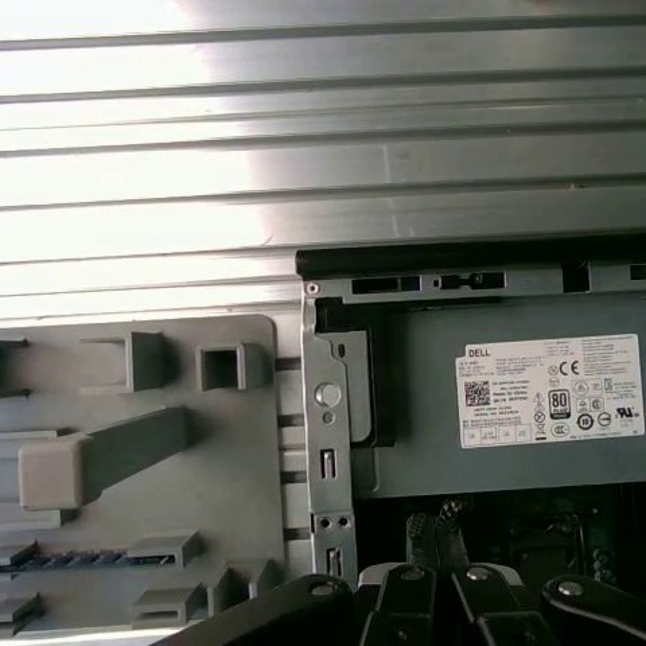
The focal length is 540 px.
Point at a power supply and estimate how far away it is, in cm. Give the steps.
Position in the image: (537, 390)
Edge pixels: (508, 299), (518, 487)
Span in pixels = √((518 − 508)² + (487 − 299)²) = 188 px
Real span ≈ 7.8 cm
Distance from the camera = focal length × real span ÷ span in pixels = 540 × 7.8 ÷ 188 = 22.4 cm
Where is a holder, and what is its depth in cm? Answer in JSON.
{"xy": [147, 364], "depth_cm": 34.8}
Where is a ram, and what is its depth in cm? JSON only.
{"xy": [73, 555], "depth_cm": 35.7}
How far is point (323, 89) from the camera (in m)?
0.38
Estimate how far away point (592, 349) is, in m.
0.22
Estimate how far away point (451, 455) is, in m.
0.22
